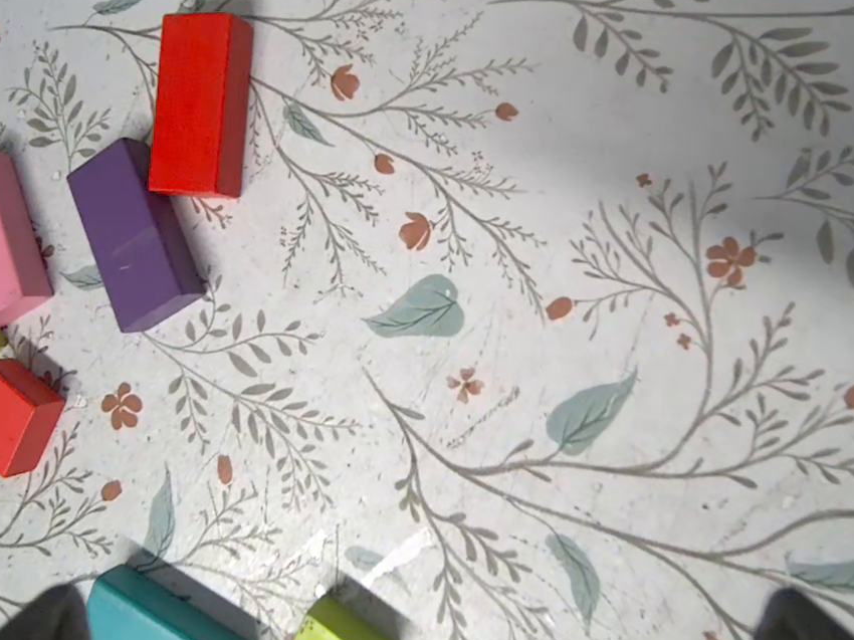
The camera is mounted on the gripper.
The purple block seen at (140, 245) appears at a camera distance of twenty-four centimetres.
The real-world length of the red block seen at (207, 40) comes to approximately six centimetres.
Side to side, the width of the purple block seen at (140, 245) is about three centimetres.
